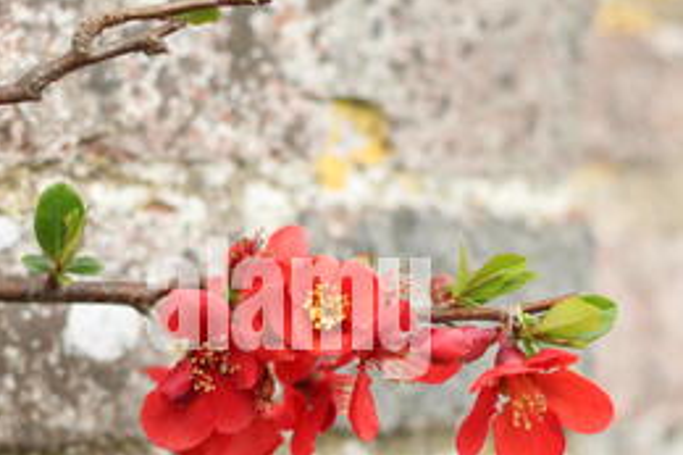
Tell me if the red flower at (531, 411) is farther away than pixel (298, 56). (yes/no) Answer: No.
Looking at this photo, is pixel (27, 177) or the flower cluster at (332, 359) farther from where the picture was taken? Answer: Pixel (27, 177).
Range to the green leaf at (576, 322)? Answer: 27.1 inches.
